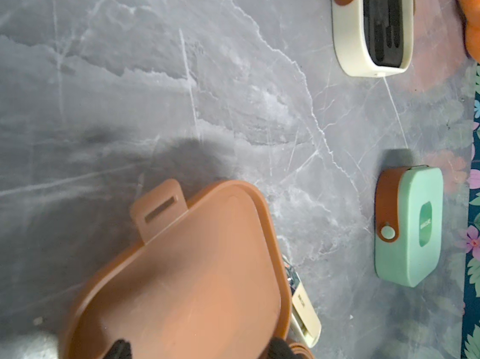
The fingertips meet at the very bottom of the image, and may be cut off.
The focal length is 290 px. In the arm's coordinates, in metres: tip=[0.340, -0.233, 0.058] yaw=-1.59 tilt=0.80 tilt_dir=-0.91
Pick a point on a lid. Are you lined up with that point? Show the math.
Lid: pixel (191, 295)
Where the gripper would land if it went straight down: (156, 318)
Offset right in the image ≈ 0.017 m
Offset up in the image ≈ 0.005 m
Image right, in the arm's axes = (cos(yaw), sin(yaw)) = (cos(-1.59), sin(-1.59)) = (-0.019, -1.000)
Image up, in the arm's axes = (-sin(yaw), cos(yaw)) = (1.000, -0.019)
Move = offset right × image right + offset up × image up = 0.017 × (-0.019, -1.000) + 0.005 × (1.000, -0.019) = (0.005, -0.017) m
Goal = tip + move = (0.340, -0.233) + (0.005, -0.017) = (0.345, -0.250) m
Length of the move = √(0.005² + (-0.017)²) = 0.018 m
Lined up (within 0.02 m)? 0.018 < 0.02, so yes
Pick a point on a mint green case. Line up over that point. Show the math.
Mint green case: pixel (405, 257)
Where the gripper would land if it went straight down: (156, 318)
Offset right in the image ≈ 0.249 m
Offset up in the image ≈ -0.009 m, ignoring height (the point only appears above the landing spot because of the viewpoint)
Image right, in the arm's axes = (cos(yaw), sin(yaw)) = (cos(-1.59), sin(-1.59)) = (-0.019, -1.000)
Image up, in the arm's axes = (-sin(yaw), cos(yaw)) = (1.000, -0.019)
Move = offset right × image right + offset up × image up = 0.249 × (-0.019, -1.000) + (-0.009) × (1.000, -0.019) = (-0.014, -0.249) m
Goal = tip + move = (0.340, -0.233) + (-0.014, -0.249) = (0.326, -0.482) m
Length of the move = √((-0.014)² + (-0.249)²) = 0.249 m
Lined up already (within 0.02 m)? 0.249 ≥ 0.02, so no
